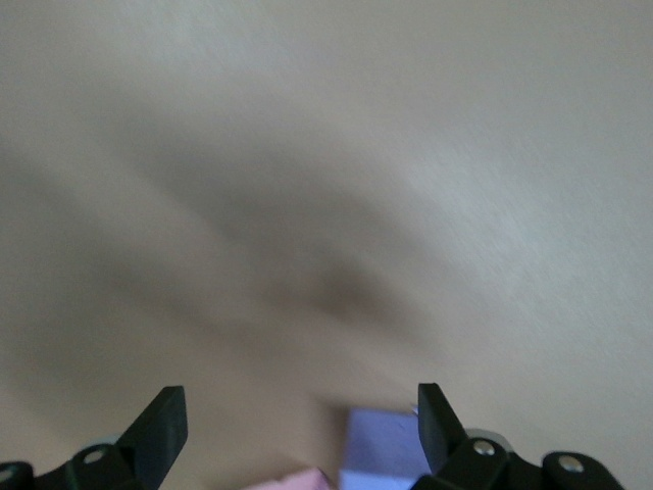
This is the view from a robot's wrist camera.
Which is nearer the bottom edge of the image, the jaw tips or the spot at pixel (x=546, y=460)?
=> The spot at pixel (x=546, y=460) is nearer the bottom of the image than the jaw tips.
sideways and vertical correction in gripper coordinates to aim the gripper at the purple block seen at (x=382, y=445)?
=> It's 3.9 cm right and 4.9 cm down.
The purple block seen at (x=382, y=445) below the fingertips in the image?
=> Yes.
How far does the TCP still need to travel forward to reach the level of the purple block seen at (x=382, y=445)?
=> 3.6 cm from the fingertips.
